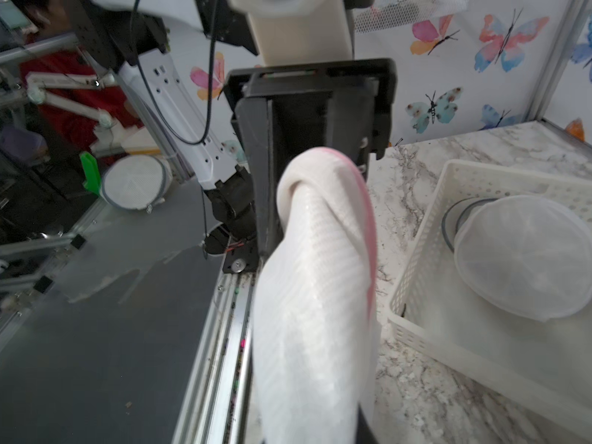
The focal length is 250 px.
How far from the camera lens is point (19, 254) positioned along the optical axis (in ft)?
2.12

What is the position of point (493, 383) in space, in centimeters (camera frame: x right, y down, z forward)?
(22.4, 17.1, 26.7)

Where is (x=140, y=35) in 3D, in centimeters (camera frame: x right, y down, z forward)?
(-20.3, -22.7, 33.7)

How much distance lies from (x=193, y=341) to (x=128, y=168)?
546mm

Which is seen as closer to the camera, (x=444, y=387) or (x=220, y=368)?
(x=444, y=387)

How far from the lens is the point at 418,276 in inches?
15.93

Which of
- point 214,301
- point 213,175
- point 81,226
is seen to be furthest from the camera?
point 81,226

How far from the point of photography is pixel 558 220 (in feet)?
1.03

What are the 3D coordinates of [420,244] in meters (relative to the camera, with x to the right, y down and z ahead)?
(0.196, 0.033, 0.378)

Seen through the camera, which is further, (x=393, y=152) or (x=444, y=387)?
(x=393, y=152)

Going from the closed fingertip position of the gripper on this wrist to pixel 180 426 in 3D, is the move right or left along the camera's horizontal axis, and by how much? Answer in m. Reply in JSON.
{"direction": "left", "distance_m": 0.158}

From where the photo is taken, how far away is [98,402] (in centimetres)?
40.1

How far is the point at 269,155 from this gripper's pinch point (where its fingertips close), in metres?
0.08

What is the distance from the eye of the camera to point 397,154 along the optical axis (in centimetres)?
64.7

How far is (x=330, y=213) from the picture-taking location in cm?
8.3

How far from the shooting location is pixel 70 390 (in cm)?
42.4

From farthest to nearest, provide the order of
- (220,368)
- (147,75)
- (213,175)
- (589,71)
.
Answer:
(589,71)
(213,175)
(220,368)
(147,75)

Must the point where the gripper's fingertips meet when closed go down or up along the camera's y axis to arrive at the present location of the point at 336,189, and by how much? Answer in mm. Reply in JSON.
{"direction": "up", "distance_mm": 60}

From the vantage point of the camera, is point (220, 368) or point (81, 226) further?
point (81, 226)

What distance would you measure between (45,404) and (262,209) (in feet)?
1.84

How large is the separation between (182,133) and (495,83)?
77.0 cm

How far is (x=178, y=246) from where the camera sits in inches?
23.60

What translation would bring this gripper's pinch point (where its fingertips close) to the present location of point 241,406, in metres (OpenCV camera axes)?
(-0.080, 0.187, 0.254)

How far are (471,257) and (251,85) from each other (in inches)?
15.63

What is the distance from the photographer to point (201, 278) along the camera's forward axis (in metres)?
0.52

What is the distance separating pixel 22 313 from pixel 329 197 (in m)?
0.77

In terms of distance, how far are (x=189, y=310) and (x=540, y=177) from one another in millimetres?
647
